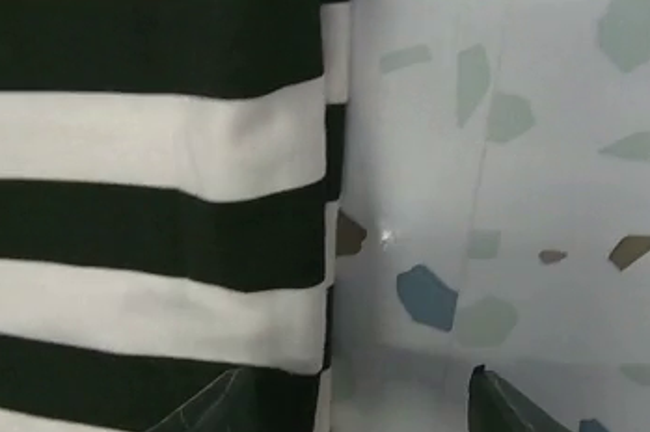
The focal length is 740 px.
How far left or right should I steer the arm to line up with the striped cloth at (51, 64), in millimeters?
left 63 millimeters
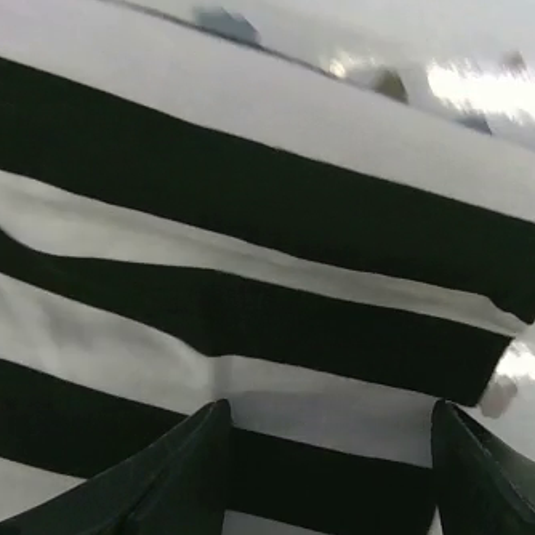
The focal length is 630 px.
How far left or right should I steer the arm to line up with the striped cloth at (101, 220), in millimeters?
left 50 millimeters
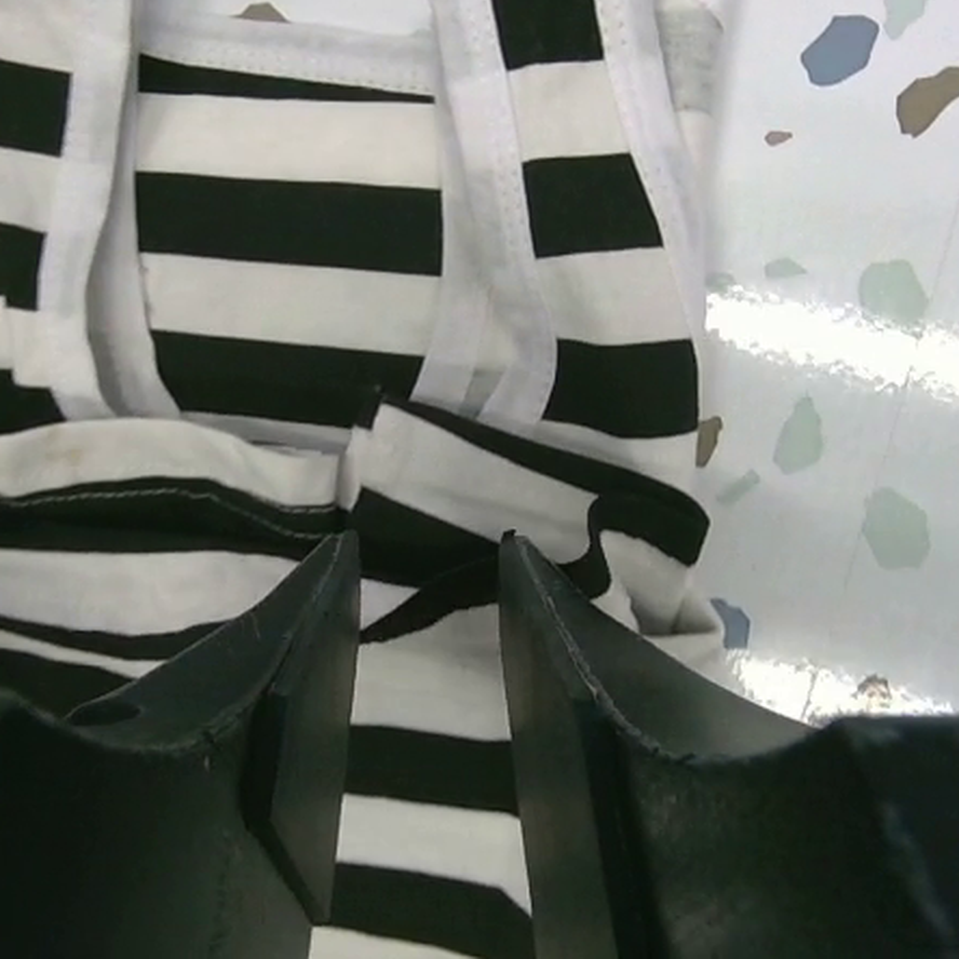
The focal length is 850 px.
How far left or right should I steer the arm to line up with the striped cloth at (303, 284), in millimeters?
left 31 millimeters
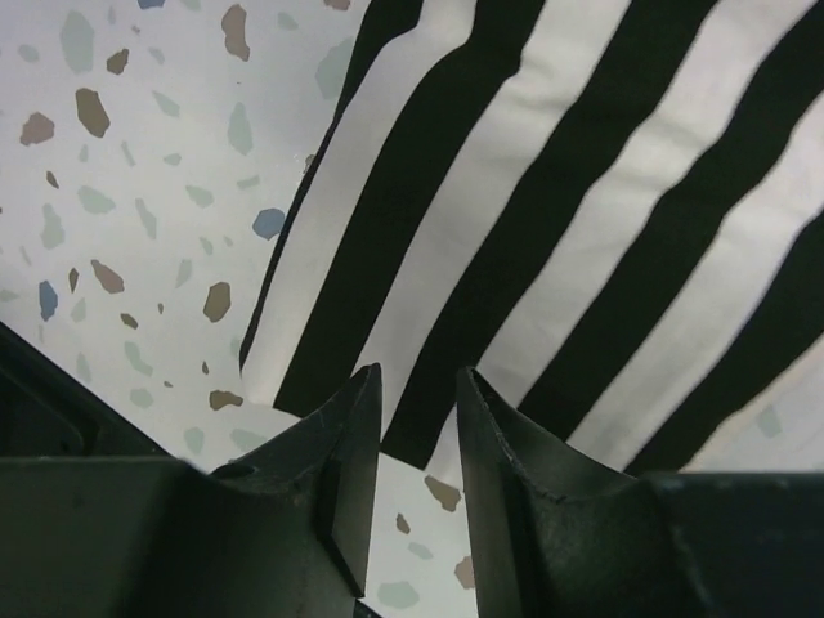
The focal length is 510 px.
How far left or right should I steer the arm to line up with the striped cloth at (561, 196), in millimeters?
right 46 millimeters
